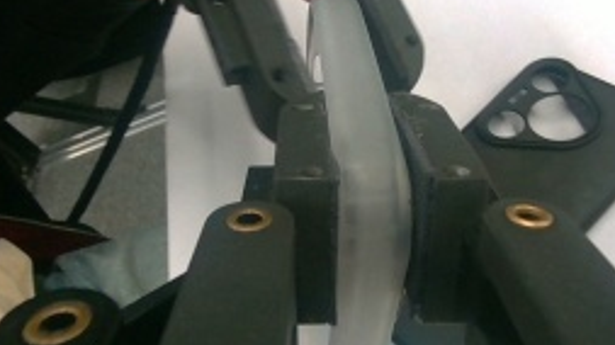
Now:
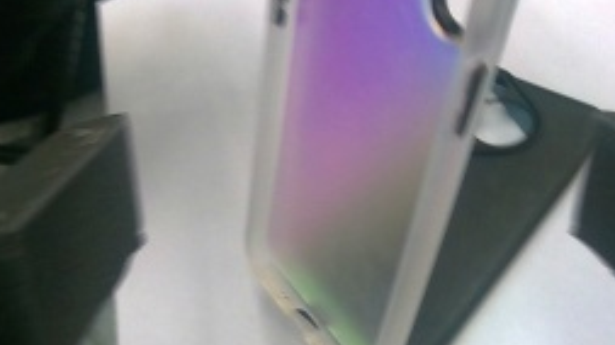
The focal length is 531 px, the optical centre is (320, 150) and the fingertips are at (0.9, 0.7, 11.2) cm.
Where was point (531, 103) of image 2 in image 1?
[593, 99]
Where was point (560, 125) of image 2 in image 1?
out of view
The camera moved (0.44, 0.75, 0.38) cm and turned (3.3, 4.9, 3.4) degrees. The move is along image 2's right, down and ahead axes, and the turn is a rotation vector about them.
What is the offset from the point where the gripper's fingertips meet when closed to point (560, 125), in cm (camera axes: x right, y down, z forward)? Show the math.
Same point in image 1: out of view, so can't triangulate
Depth ≈ 25.0 cm
Right of the camera = (x - centre x) × depth / focal length = (560 - 320) × 25.0 / 531 = 11.3 cm
Down from the camera = (y - centre y) × depth / focal length = (125 - 150) × 25.0 / 531 = -1.2 cm
From the fingertips = (right, down, depth) - fingertips = (11.3, -1.2, 25.0) - (0.9, 0.7, 11.2) = (10.4, -1.9, 13.8) cm
Is that point where the fingertips would close? no
